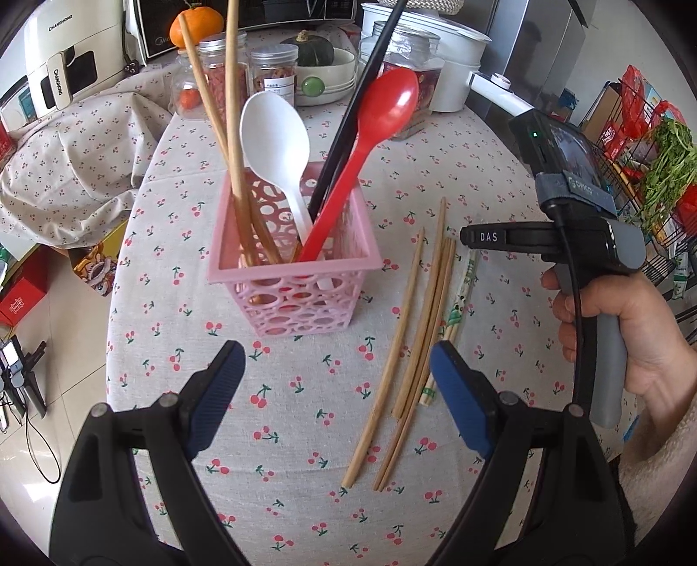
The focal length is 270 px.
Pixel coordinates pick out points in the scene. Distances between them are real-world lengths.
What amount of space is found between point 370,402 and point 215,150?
0.334 meters

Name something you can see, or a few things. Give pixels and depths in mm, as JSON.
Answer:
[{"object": "pink lattice basket", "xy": [288, 266], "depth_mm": 111}, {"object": "red spoon", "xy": [387, 104], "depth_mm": 117}, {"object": "squash", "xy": [311, 52], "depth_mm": 300}, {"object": "white spoon", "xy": [275, 130], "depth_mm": 124}]

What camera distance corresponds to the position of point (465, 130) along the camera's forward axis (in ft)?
1.261

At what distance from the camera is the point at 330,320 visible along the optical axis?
0.178 m

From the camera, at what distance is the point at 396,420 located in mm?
169

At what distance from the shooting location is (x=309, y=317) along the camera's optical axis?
0.168m

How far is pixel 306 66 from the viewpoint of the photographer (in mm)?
306

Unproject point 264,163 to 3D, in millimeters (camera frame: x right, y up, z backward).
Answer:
(-39, 59, -133)

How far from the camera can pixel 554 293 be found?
0.764 feet

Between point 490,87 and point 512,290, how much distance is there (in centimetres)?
33.1

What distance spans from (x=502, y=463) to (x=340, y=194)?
13.5 cm

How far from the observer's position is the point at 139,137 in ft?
1.180

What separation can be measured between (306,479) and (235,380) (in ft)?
0.356

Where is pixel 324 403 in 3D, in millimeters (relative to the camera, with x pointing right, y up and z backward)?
(-9, -92, -173)

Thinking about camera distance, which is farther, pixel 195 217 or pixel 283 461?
pixel 195 217

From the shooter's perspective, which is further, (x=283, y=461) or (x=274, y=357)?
(x=274, y=357)

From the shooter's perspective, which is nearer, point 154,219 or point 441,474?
point 441,474

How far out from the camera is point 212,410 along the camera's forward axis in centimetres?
7.5
